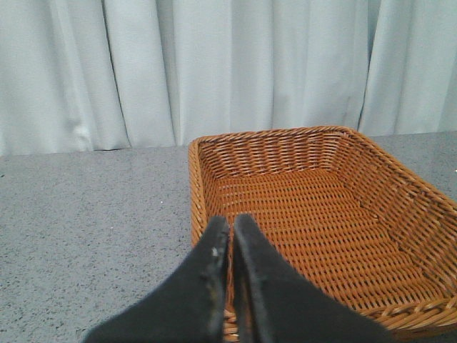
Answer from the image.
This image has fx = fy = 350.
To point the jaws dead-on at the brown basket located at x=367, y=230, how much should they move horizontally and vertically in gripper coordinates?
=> Right 152 millimetres, down 135 millimetres.
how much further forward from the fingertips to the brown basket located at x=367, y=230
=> About 230 millimetres.
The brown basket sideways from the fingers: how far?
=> Right 152 millimetres.
